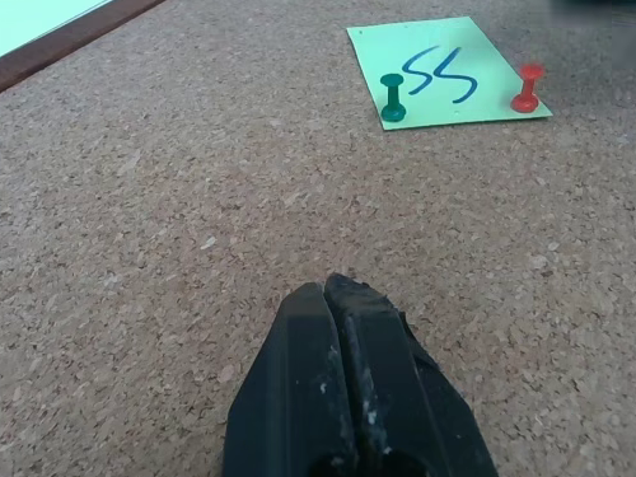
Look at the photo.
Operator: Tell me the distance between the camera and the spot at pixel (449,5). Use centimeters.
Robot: 22.2 centimeters.
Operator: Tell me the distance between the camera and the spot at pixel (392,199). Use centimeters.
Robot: 13.4 centimeters.
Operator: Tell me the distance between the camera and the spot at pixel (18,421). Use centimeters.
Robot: 8.9 centimeters.
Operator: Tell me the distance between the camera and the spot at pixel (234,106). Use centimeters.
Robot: 16.4 centimeters.
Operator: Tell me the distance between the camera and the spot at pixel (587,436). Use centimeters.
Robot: 9.0 centimeters.
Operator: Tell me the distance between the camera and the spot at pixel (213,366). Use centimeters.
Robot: 9.8 centimeters.
